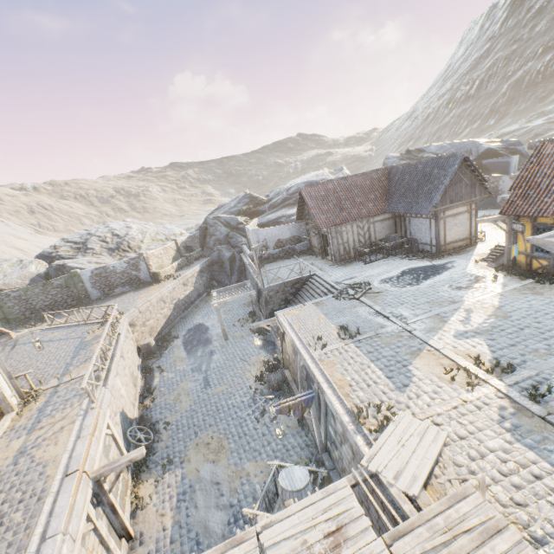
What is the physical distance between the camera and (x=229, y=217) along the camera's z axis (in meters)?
35.4

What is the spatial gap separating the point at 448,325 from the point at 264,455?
8.92 meters

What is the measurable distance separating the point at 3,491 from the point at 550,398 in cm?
1525

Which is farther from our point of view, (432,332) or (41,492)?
(432,332)

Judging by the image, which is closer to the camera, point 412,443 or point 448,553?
point 448,553

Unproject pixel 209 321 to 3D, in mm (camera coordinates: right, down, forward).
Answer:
(-5972, 3918, 24344)

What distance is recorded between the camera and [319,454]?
34.4ft

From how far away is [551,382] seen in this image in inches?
296

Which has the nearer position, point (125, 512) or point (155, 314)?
point (125, 512)

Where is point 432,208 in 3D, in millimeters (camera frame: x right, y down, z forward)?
(9404, -4165, 16766)

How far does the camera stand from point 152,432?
13.3 meters

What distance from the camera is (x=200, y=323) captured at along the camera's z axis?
24.4 m

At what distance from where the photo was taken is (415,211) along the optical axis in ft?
58.6

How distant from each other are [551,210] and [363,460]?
12.6 meters

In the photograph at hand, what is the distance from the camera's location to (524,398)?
23.5 feet

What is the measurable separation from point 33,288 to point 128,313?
37.8 ft

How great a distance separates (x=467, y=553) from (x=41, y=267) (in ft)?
120

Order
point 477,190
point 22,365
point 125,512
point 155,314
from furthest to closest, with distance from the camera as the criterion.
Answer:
point 155,314 > point 477,190 > point 22,365 > point 125,512

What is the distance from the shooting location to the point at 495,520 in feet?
15.9

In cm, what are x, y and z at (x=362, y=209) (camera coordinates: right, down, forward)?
(643, -512, 2088)

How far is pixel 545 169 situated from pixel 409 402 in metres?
12.6

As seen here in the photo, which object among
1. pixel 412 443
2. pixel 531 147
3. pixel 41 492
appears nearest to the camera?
pixel 412 443

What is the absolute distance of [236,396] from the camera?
14.6 meters
